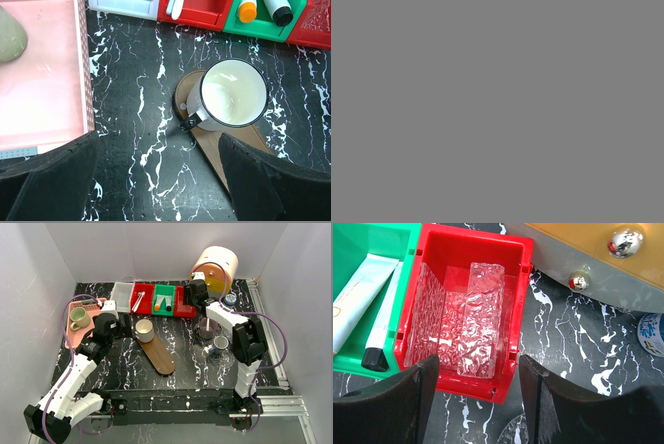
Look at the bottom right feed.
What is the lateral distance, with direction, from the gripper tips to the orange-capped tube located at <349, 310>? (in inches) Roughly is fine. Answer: Left by 6 in.
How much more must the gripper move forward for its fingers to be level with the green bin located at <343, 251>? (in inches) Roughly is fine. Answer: 6 in.
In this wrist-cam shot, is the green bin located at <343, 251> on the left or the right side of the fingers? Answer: Left.
